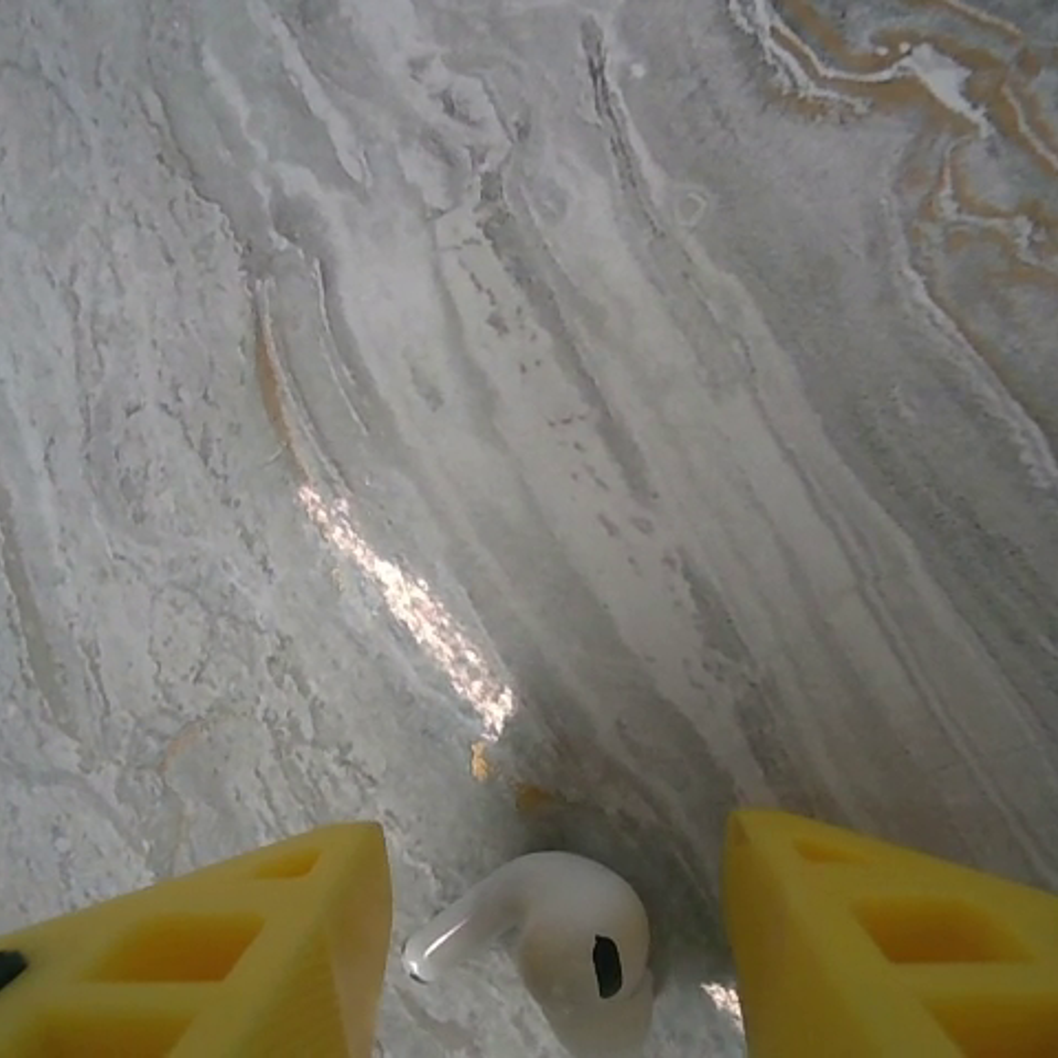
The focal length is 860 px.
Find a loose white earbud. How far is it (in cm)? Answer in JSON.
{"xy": [552, 942], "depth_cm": 9.1}
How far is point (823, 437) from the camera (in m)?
0.092
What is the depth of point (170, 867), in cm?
12.7
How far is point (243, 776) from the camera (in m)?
0.121
